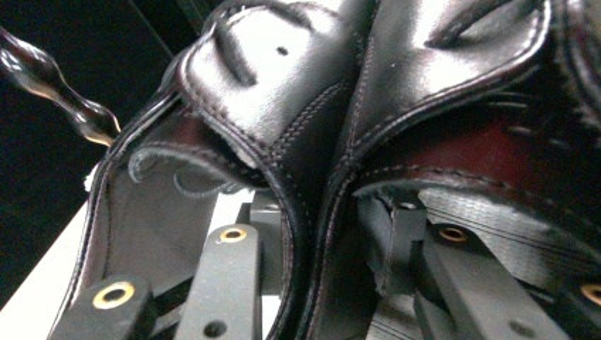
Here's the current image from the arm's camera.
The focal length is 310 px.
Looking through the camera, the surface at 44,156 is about 0.842 meters away.
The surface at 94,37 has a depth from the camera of 0.954 meters.
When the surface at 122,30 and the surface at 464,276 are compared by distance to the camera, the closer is the surface at 464,276.
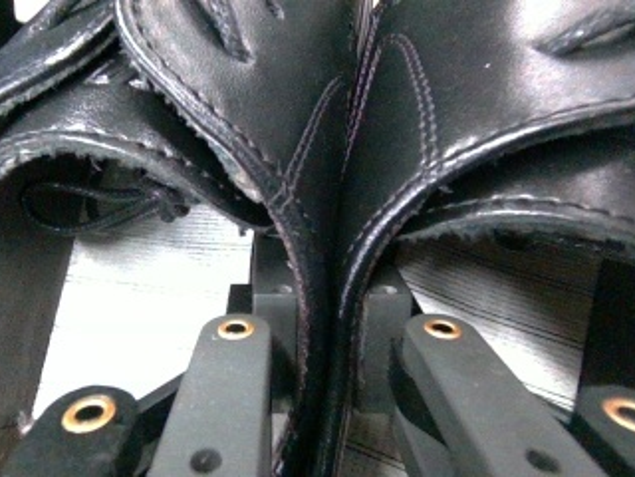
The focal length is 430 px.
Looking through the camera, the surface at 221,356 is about 0.064 meters away.
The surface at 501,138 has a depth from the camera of 0.068 meters.
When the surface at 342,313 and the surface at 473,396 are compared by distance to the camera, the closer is the surface at 473,396.
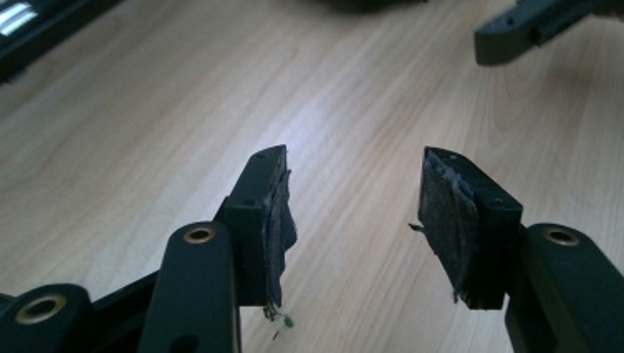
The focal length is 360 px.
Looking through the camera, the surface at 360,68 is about 0.218 meters away.
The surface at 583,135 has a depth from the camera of 0.223 meters.
